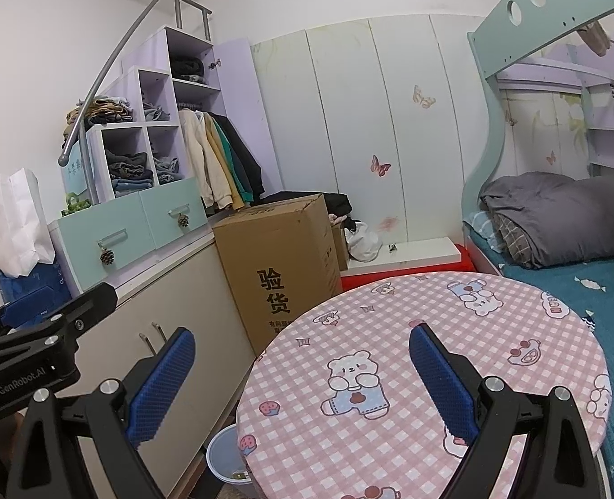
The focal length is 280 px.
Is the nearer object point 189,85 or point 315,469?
point 315,469

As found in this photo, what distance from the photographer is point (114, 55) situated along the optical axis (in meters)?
0.743

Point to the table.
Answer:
[413, 378]

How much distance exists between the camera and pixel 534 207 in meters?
0.931

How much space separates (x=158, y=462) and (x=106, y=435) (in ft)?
3.376

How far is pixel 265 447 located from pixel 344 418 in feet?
0.339

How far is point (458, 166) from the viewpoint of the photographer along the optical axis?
145.6 cm

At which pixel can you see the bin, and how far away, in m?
(221, 457), 0.718 m

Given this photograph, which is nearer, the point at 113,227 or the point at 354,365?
the point at 354,365

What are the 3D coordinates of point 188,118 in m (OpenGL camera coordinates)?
(-0.591, 0.654, -1.187)

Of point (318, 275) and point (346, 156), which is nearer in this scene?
point (318, 275)

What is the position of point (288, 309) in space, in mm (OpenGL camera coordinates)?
(-83, -269, -1216)

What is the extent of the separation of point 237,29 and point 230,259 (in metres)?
1.591

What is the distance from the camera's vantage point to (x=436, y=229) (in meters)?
1.629

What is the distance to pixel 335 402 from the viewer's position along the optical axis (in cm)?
32.4

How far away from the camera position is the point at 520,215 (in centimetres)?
97.2

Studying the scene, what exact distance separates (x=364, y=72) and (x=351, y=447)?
174.3cm

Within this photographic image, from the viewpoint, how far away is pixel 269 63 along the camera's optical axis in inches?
58.58

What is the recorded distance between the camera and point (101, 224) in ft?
2.434
